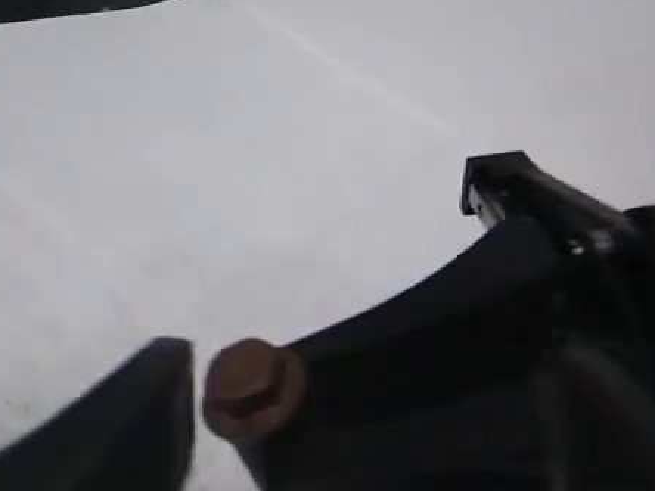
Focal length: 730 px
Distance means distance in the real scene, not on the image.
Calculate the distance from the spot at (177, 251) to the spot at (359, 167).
7.5 inches
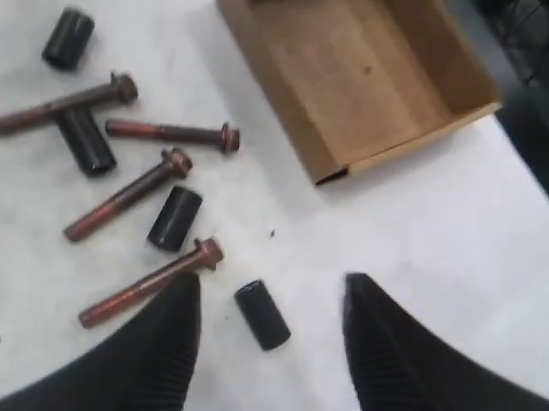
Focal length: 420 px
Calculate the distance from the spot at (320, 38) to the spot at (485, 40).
7.2 inches
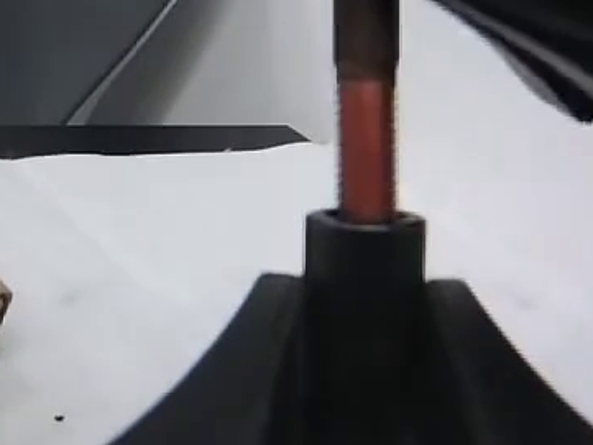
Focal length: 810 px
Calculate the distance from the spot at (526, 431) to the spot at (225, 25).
36.4 inches
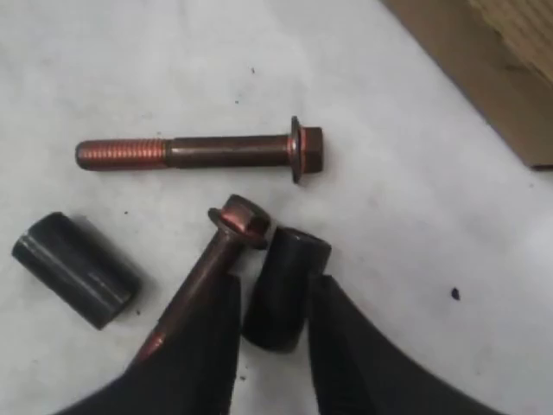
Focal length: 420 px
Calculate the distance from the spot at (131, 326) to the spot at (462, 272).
4.2 inches
